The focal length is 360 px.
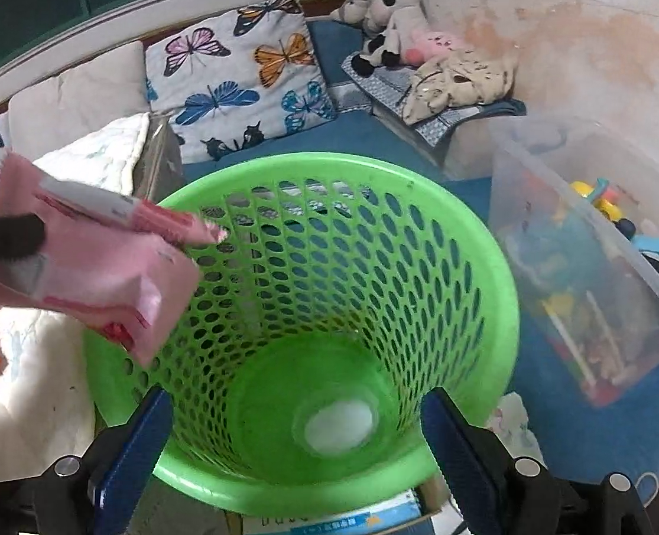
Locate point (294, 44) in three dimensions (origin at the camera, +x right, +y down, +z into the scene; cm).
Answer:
(-9.9, -73.8, 103.8)

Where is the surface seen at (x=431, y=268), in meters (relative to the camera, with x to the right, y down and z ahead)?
(0.083, 0.000, 0.289)

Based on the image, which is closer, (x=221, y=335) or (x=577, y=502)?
(x=577, y=502)

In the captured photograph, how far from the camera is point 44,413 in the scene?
0.484 feet

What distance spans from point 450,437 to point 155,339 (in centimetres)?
13.5

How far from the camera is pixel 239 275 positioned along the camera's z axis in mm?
344

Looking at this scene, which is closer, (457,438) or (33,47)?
(457,438)

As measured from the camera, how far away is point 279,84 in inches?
41.74

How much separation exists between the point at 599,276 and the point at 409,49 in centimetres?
87.8

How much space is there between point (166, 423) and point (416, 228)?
0.241 metres

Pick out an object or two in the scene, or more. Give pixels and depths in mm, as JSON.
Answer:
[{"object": "pink wrapper", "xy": [87, 273], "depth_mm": 134}]

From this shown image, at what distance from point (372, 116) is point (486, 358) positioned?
1.167 meters

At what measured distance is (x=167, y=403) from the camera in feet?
0.327

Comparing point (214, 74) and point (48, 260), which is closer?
point (48, 260)

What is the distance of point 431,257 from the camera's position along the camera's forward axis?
0.286m

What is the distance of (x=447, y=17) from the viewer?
0.903 metres

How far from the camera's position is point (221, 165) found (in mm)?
1037

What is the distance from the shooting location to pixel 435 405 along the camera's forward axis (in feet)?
0.335
